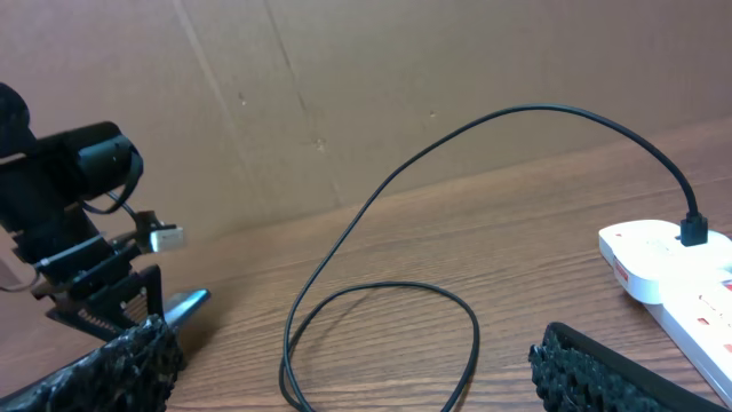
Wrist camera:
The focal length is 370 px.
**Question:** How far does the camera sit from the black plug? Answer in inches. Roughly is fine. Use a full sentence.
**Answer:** The black plug sits 11 in from the camera.

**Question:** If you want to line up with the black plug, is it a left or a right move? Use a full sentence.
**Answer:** Relative to the gripper, the black plug is on the right.

